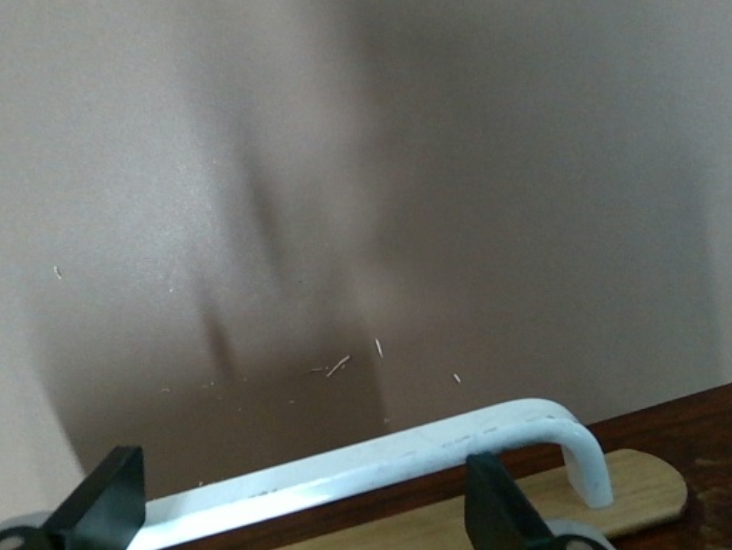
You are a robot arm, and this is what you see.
Ranking pixel [621, 509] and the white bar handle near [368, 476] by depth, the farther comes out as pixel [621, 509].
Pixel [181, 46] appears at a camera distance of 0.245 m.
The estimated distance from pixel [194, 205] to the white bar handle near [368, 476] is 0.165 m.
The range from the camera to pixel [593, 409] is 0.319 m.
Seen from the camera, pixel [601, 44] lies at a depth of 0.266 m.
